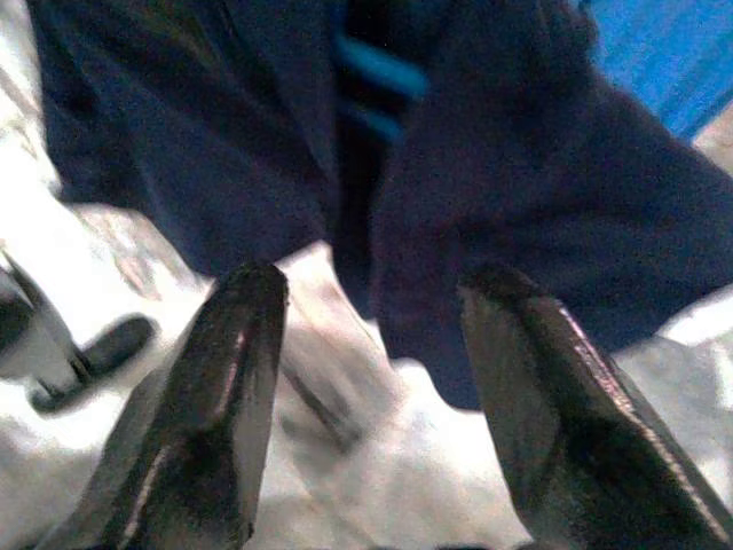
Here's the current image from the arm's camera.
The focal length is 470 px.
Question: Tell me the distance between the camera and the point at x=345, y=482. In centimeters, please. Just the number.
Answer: 72

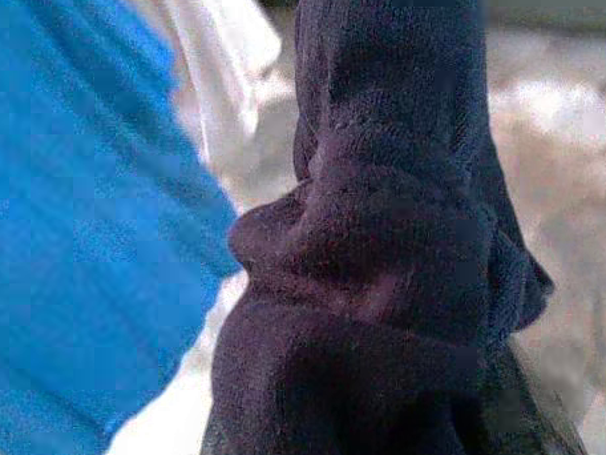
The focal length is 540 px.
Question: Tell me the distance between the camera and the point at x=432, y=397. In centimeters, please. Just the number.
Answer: 6

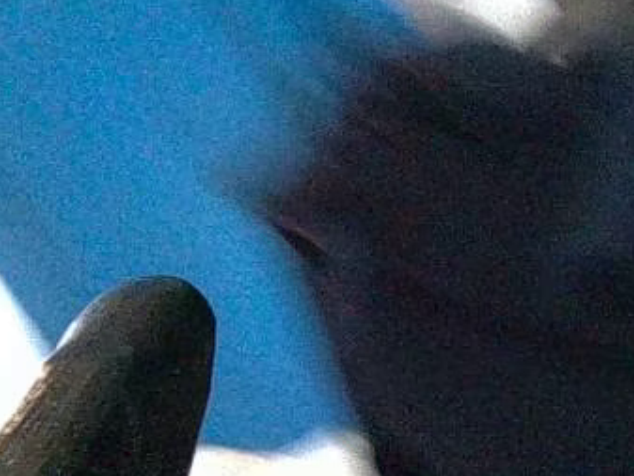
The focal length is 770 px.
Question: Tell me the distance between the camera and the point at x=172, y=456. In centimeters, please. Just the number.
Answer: 8

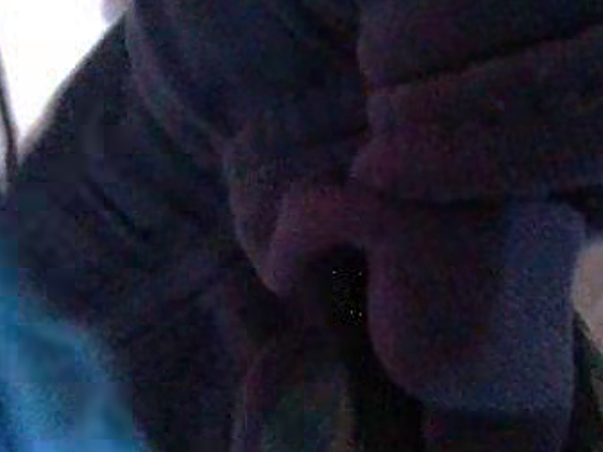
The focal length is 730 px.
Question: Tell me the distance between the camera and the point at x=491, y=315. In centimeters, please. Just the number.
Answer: 6

